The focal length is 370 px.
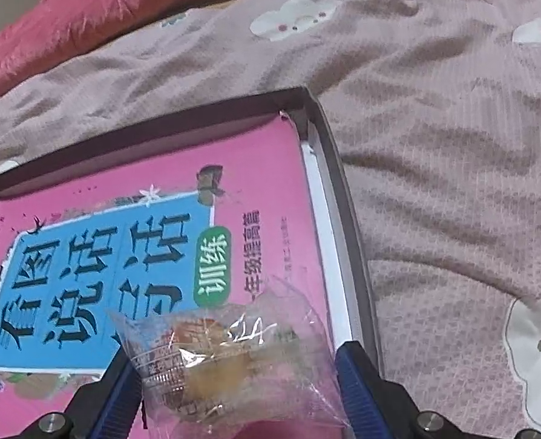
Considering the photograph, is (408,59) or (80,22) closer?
(408,59)

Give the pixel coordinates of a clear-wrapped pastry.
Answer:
(205,356)

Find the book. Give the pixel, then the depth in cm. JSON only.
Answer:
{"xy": [126, 265], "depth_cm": 20.2}

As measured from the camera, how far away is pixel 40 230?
24.4 centimetres

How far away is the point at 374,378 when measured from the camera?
3.50 inches

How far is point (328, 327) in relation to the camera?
155 mm

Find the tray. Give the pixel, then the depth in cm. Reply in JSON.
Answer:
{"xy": [347, 217], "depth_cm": 16.5}

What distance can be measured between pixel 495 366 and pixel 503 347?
1.0 cm

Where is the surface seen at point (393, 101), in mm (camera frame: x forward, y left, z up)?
(226, -81, 78)

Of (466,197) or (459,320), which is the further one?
(466,197)

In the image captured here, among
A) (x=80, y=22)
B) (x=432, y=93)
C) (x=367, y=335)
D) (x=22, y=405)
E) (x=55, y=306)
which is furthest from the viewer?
(x=80, y=22)

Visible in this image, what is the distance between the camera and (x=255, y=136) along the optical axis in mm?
247

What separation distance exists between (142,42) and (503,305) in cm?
44.3

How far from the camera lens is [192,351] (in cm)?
10.3

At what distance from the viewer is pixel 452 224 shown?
0.171m

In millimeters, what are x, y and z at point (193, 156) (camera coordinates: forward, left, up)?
(254, 53, 45)

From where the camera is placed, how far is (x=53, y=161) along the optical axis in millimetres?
264

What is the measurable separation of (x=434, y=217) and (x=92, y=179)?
0.241 metres

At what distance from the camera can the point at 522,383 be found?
125mm

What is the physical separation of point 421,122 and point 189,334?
173 mm
